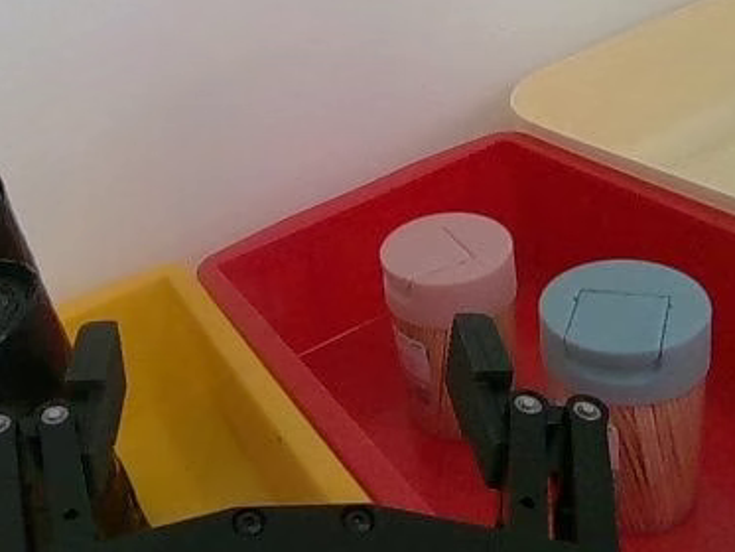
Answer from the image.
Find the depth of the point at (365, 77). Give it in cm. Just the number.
40.8

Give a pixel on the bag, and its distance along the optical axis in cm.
Bag not found

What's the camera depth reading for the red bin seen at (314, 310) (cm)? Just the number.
40.2

